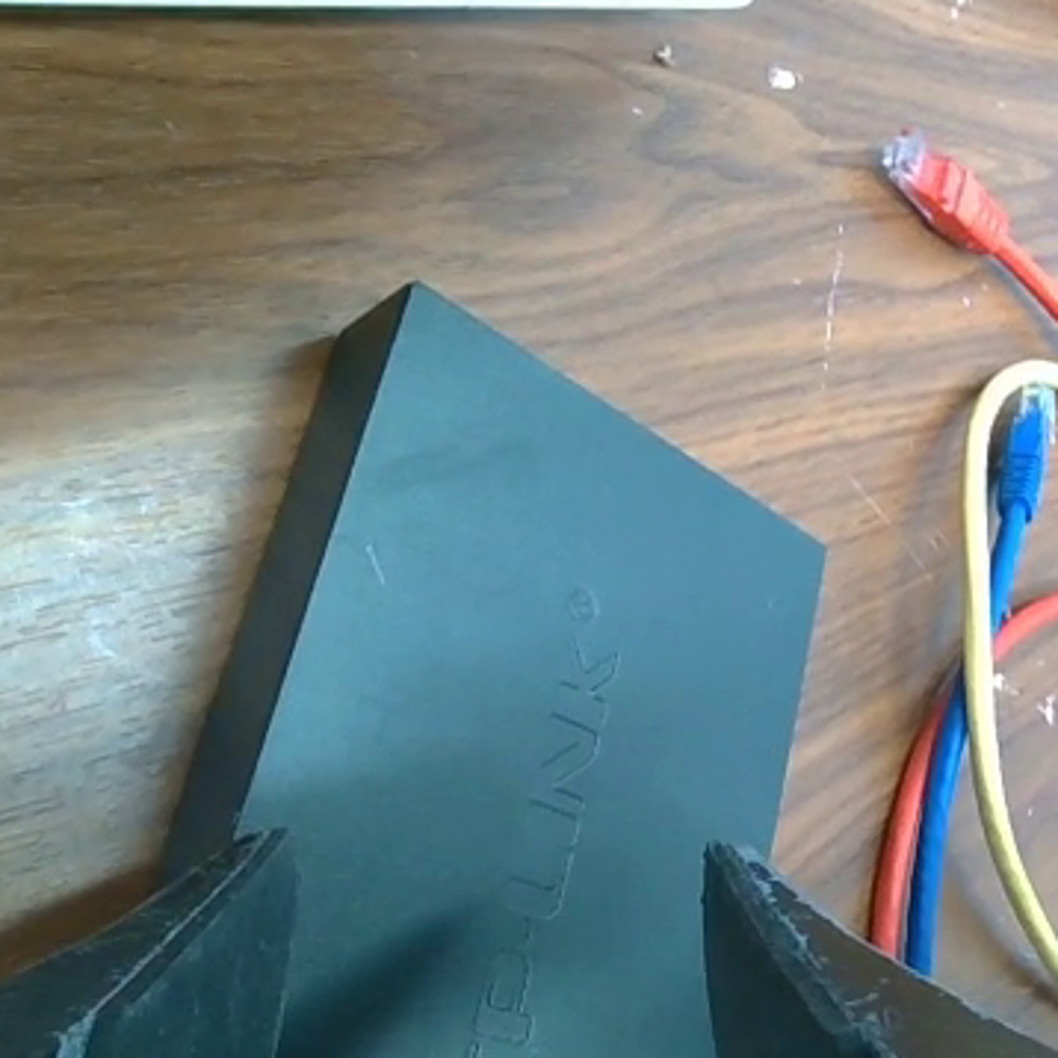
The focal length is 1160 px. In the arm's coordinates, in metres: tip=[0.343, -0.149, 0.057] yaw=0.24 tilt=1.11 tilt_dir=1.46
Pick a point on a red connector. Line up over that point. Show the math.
Red connector: pixel (944, 190)
Going straight down, the gripper lands at: (414, 860)
Offset right in the image ≈ 0.162 m
Offset up in the image ≈ 0.173 m
Image right, in the arm's axes = (cos(yaw), sin(yaw)) = (cos(0.24), sin(0.24)) = (0.971, 0.238)
Image up, in the arm's axes = (-sin(yaw), cos(yaw)) = (-0.238, 0.971)
Move = offset right · image right + offset up · image up = 0.162 · (0.971, 0.238) + 0.173 · (-0.238, 0.971) = (0.116, 0.207) m
New position = tip + move = (0.343, -0.149) + (0.116, 0.207) = (0.459, 0.058) m
Distance to move = √(0.116² + 0.207²) = 0.237 m
Already lined up (within 0.02 m)? 0.237 ≥ 0.02, so no
